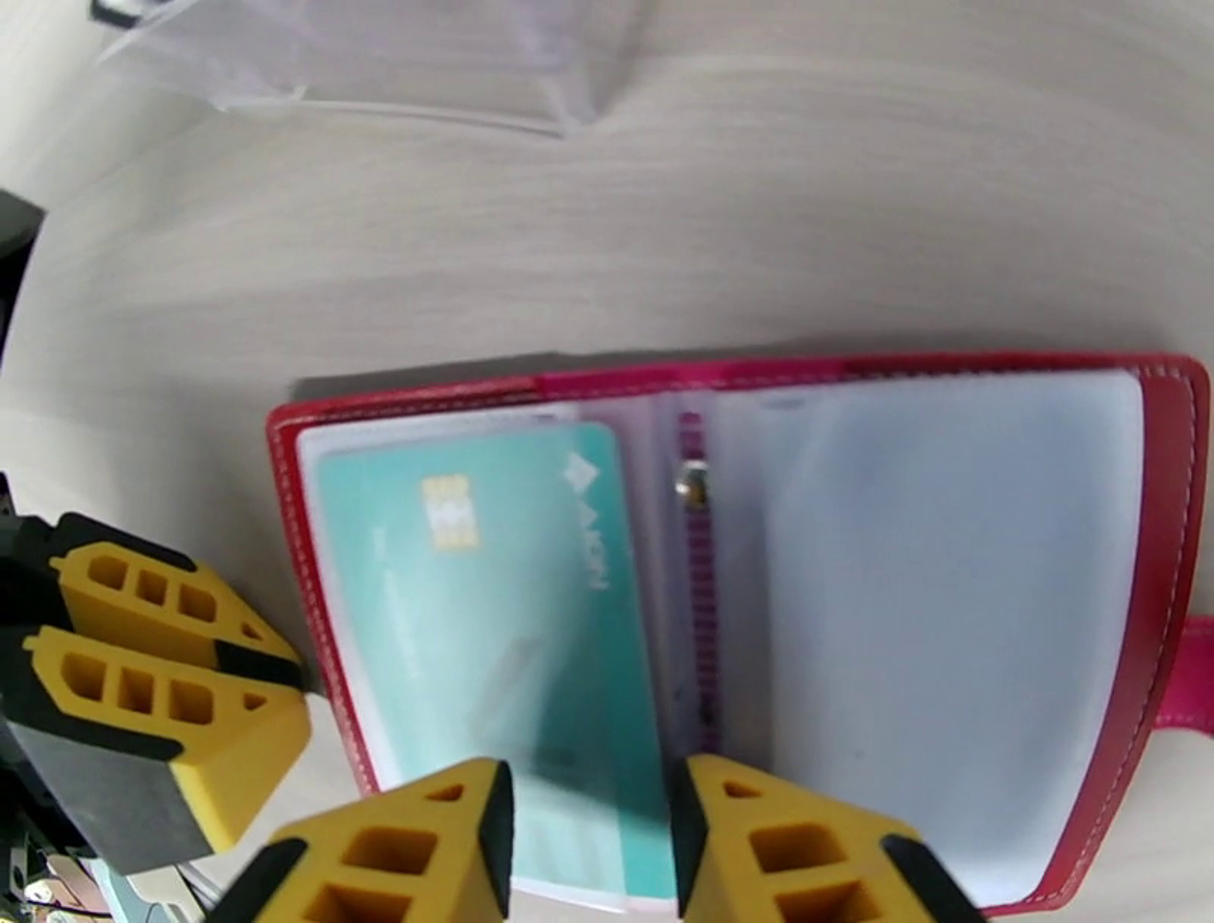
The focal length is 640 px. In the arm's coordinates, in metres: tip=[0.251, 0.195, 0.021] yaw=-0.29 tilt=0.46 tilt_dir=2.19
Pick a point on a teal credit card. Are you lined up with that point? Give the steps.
Teal credit card: pixel (478, 553)
Spot straight below the gripper: (631, 763)
Offset right in the image: about -0.025 m
Offset up in the image: about 0.033 m
Image right, in the arm's axes = (cos(yaw), sin(yaw)) = (cos(-0.29), sin(-0.29)) = (0.958, -0.286)
Image up, in the arm's axes = (-sin(yaw), cos(yaw)) = (0.286, 0.958)
Move = offset right * image right + offset up * image up = -0.025 * (0.958, -0.286) + 0.033 * (0.286, 0.958) = (-0.015, 0.039) m
Goal = tip + move = (0.251, 0.195) + (-0.015, 0.039) = (0.236, 0.234) m
Distance to move = sqrt((-0.015)^2 + 0.039^2) = 0.042 m
Lined up (within 0.02 m)? 0.042 >= 0.02, so no
